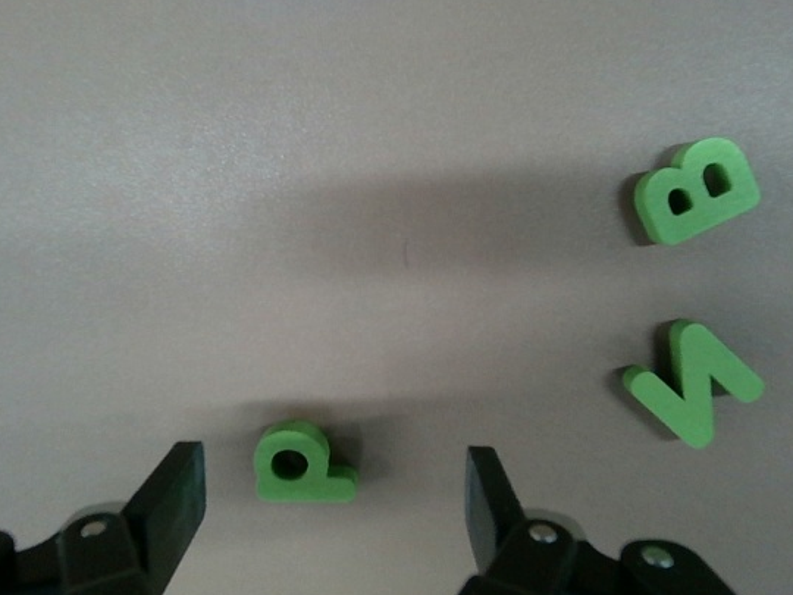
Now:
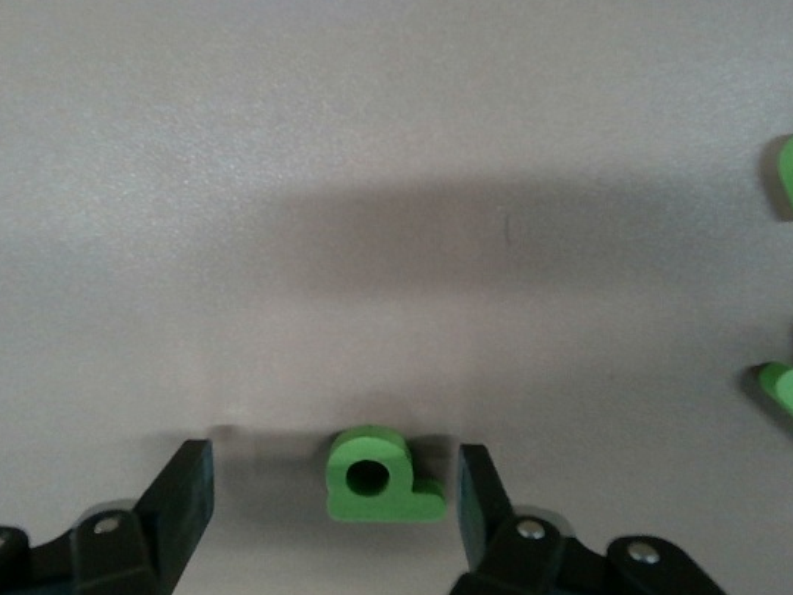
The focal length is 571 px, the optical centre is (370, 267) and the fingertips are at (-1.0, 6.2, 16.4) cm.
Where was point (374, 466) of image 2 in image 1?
[294, 455]
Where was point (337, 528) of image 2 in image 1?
[261, 506]
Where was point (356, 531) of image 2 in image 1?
[277, 509]
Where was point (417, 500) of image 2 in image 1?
[332, 483]
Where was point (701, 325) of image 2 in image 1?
[573, 333]
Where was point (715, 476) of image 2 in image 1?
[588, 462]
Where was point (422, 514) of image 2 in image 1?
[335, 496]
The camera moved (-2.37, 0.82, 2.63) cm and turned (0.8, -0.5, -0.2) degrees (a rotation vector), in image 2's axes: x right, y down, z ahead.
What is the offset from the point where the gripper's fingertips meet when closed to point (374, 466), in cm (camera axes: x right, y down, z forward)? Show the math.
Same point in image 1: (294, 455)
Lens distortion: small
With the camera's turn undone = (294, 455) rotated by (-0.8, 0.5, 0.2) degrees = (298, 463)
Shift in x = 298 − 374 = -76 px
Pixels from centre = 298 − 370 = -72 px
Depth = (focal length × move right − pixels from centre × move ahead) ÷ shift = (571 × (-2.37) − (-72) × 2.63) ÷ (-76) = (-1353.27 − (-189.36)) ÷ (-76) = -1163.91 ÷ (-76) = 15.3 cm
Right of the camera = (x − centre x) × depth ÷ focal length = (374 − 370) × 15.3 ÷ 571 = 0.1 cm
Down from the camera = (y − centre y) × depth ÷ focal length = (466 − 267) × 15.3 ÷ 571 = 5.3 cm
From the fingertips = (right, down, depth) − fingertips = (0.1, 5.3, 15.3) − (-1.0, 6.2, 16.4) = (1.1, -0.9, -1.1) cm
Between the fingers? yes
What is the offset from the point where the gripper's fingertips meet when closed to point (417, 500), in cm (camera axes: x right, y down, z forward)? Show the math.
Same point in image 1: (332, 483)
Lens distortion: small
With the camera's turn undone = (332, 483) rotated by (-0.8, 0.5, 0.2) degrees = (336, 492)
Shift in x = 336 − 417 = -81 px
Pixels from centre = 336 − 370 = -34 px
Depth = (focal length × move right − pixels from centre × move ahead) ÷ shift = (571 × (-2.37) − (-34) × 2.63) ÷ (-81) = (-1353.27 − (-89.42)) ÷ (-81) = -1263.85 ÷ (-81) = 15.6 cm
Right of the camera = (x − centre x) × depth ÷ focal length = (417 − 370) × 15.6 ÷ 571 = 1.3 cm
Down from the camera = (y − centre y) × depth ÷ focal length = (500 − 267) × 15.6 ÷ 571 = 6.4 cm
From the fingertips = (right, down, depth) − fingertips = (1.3, 6.4, 15.6) − (-1.0, 6.2, 16.4) = (2.3, 0.2, -0.8) cm
Between the fingers? maybe
